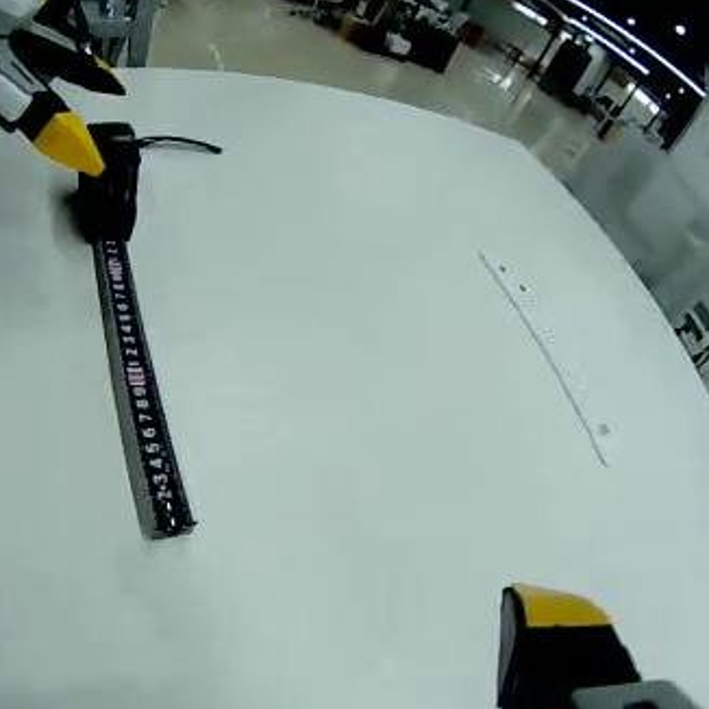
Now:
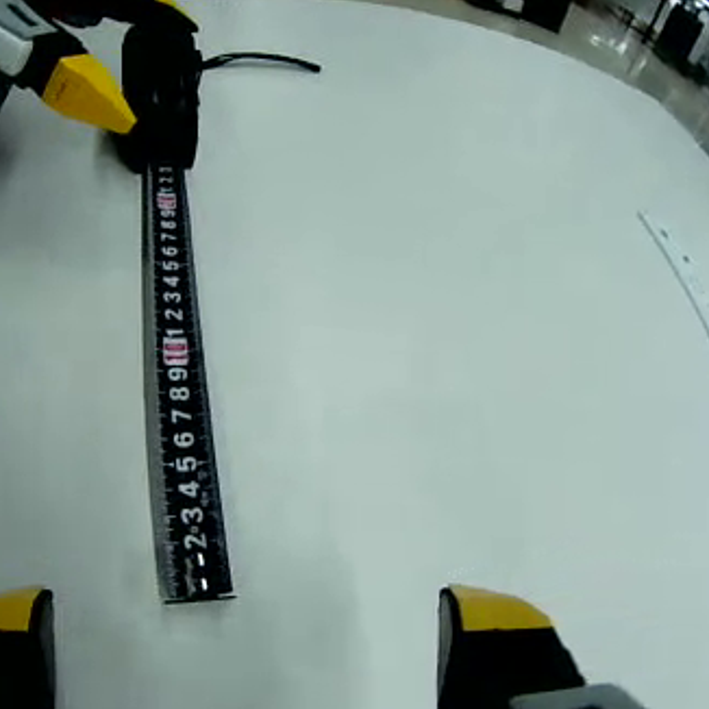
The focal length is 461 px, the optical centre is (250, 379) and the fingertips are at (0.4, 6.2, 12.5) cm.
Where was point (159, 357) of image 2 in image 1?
[127, 382]
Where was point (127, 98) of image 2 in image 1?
[99, 151]
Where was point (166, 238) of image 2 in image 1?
[118, 295]
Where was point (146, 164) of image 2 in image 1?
[96, 237]
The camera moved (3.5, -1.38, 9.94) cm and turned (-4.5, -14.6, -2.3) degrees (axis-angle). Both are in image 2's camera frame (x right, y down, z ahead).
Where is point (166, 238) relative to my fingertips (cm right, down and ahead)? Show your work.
In image 1: (118, 295)
Lens distortion: small
Without the rotation = (118, 295) rotated by (4.5, 14.6, 2.3) degrees = (242, 258)
Disparity in x = 242 - 166 = 76 px
Pixels from centre = 242 - 250 = -8 px
Depth = (focal length * move right - pixels from centre * move ahead) / disparity = (461 * 3.5 - (-8) * 9.94) / 76 = (1613.5 - (-79.52)) / 76 = 1693.02 / 76 = 22.3 cm
Right of the camera ≈ -4.2 cm
Down from the camera ≈ -7.1 cm
Offset = (right, down, depth) - fingertips = (-4.2, -7.1, 22.3) - (0.4, 6.2, 12.5) = (-4.6, -13.3, 9.8) cm
Would closing now pinch that exact spot? no
